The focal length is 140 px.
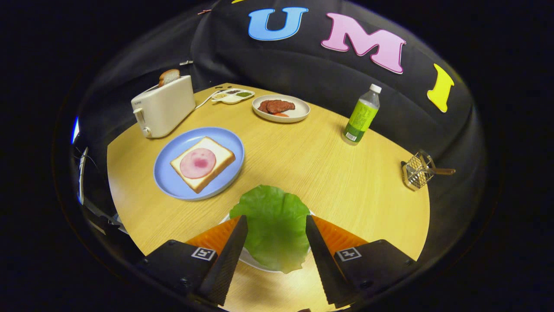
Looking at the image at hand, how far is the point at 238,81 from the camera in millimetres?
688

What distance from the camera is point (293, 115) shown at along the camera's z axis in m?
0.446

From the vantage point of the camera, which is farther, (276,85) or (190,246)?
(276,85)

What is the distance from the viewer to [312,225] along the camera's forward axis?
123 millimetres

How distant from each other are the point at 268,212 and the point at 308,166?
0.172 meters

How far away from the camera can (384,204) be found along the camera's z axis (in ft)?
0.793

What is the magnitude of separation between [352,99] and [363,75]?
13.3cm

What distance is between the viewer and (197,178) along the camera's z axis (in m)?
0.214

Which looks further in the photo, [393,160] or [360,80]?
[360,80]

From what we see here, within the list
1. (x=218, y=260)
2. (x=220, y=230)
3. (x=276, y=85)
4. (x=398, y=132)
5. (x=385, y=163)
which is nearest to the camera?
(x=218, y=260)

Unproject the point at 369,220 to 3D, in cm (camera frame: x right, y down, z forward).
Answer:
(17.5, 13.3, 21.8)

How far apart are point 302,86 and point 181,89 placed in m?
0.494

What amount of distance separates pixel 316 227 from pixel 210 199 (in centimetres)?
19.2

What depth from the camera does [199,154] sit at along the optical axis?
24.5cm

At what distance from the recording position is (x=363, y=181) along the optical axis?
28.5 cm

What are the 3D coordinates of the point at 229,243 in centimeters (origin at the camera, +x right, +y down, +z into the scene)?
(-4.0, 7.2, 8.8)

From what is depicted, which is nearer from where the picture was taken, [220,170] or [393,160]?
[220,170]

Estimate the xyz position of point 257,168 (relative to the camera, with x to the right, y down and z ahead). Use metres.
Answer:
(-0.048, 0.016, 0.288)

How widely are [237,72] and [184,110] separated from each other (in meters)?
0.498

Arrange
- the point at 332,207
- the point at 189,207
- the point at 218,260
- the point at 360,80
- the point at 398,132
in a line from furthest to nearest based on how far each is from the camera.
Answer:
the point at 398,132, the point at 360,80, the point at 332,207, the point at 189,207, the point at 218,260

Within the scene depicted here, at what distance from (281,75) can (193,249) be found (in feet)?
2.370

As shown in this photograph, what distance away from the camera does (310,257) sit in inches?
6.68

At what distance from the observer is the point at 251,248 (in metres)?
0.135
